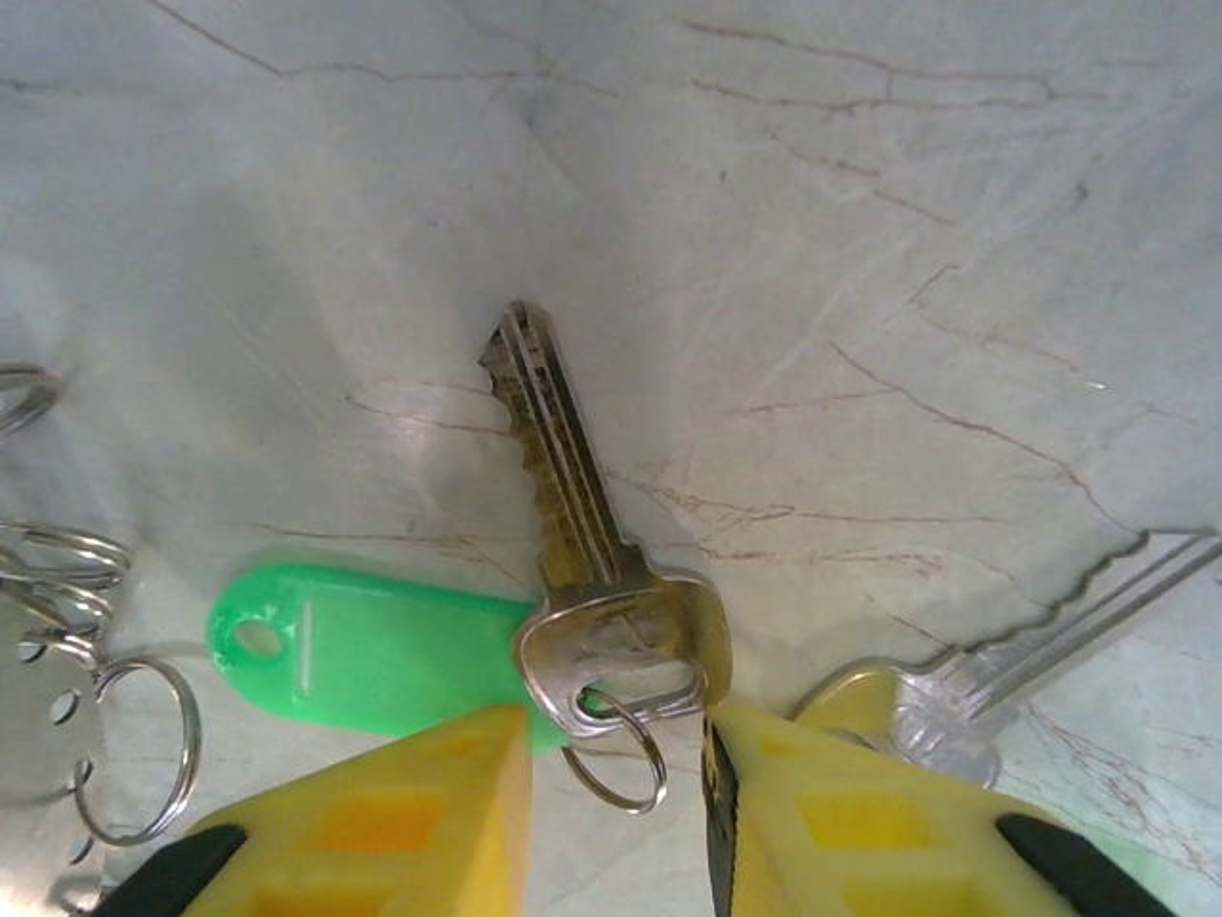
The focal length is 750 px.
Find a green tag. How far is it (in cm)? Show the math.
Position in the image: (319, 644)
Edge pixels: (208, 625), (519, 677)
Size in the image = √((519 − 208)² + (677 − 625)²) = 315 px
Actual size ≈ 4.1 cm
Depth = focal length × actual size ÷ size in the image = 750 × 4.1 ÷ 315 = 9.8 cm
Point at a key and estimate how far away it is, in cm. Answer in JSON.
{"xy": [617, 619], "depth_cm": 8.7}
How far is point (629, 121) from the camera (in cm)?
6.6
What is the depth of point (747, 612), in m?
0.088
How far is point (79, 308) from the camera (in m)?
0.078
